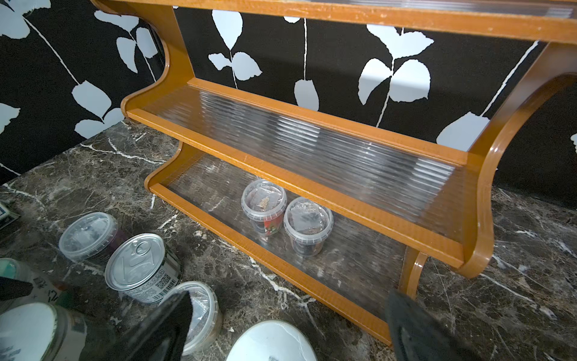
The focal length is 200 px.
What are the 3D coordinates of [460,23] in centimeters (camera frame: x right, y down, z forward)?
(9.4, -8.1, 10.8)

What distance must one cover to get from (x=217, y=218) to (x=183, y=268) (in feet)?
0.311

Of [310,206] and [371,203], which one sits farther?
[310,206]

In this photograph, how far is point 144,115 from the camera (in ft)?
1.058

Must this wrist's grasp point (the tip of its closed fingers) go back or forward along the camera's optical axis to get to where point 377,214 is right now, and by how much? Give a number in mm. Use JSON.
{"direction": "forward", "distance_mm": 96}

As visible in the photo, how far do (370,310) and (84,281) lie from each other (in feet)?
1.447

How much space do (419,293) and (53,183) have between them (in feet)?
2.497

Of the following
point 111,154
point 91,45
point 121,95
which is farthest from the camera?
point 121,95

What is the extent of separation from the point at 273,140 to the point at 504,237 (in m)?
0.417

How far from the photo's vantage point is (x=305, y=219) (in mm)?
286

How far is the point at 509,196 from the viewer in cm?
38.9

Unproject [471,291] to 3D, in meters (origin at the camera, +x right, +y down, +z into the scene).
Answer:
(0.268, 0.142, 0.291)

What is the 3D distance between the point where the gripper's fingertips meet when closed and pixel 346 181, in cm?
15.9

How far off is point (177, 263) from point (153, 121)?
0.208 meters

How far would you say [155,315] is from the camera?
0.244ft

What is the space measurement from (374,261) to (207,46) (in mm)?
695

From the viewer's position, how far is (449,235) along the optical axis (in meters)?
0.180

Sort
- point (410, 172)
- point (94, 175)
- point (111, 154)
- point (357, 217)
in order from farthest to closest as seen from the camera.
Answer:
point (111, 154), point (94, 175), point (410, 172), point (357, 217)

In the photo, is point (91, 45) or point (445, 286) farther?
point (91, 45)

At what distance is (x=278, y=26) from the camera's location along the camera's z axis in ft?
1.544

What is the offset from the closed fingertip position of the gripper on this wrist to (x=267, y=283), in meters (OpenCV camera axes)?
(-0.029, 0.088, 0.212)

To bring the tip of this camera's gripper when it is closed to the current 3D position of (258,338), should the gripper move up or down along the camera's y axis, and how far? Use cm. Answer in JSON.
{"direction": "down", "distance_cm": 7.9}

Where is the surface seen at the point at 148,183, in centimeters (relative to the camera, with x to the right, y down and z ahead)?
(-27.2, -0.4, 40.1)

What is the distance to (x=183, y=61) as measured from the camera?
37.7 cm

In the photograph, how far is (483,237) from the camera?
15.8 cm

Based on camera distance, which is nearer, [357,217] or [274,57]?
[357,217]

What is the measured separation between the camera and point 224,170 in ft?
1.528
